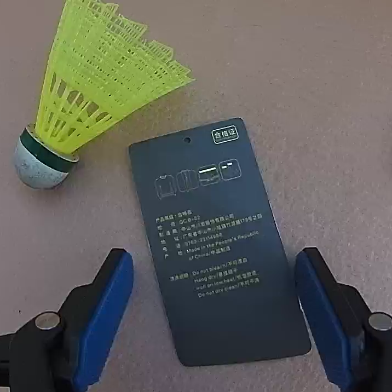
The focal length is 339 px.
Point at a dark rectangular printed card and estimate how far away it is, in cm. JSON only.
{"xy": [219, 243], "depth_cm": 12.7}
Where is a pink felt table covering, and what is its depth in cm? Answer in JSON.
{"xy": [321, 51], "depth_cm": 15.2}
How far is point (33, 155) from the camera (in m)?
0.119
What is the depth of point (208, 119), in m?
0.144
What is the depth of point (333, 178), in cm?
13.2
